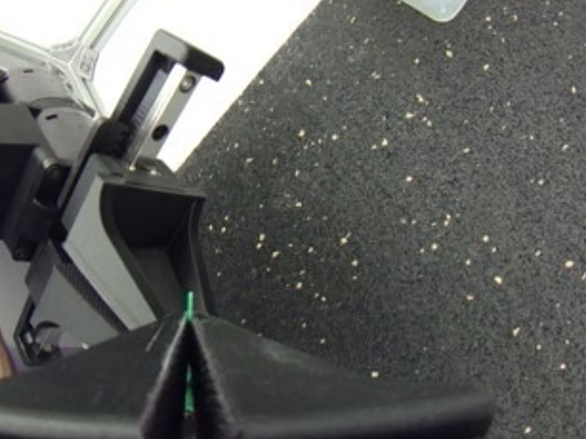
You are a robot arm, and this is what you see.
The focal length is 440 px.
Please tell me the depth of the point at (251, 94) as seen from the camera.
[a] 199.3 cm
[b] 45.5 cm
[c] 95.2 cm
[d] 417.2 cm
b
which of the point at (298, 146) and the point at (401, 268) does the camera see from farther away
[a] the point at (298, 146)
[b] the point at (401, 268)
a
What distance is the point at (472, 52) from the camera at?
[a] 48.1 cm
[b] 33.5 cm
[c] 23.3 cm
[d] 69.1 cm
b
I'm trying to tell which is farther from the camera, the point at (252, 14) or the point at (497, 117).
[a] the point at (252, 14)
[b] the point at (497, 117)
a
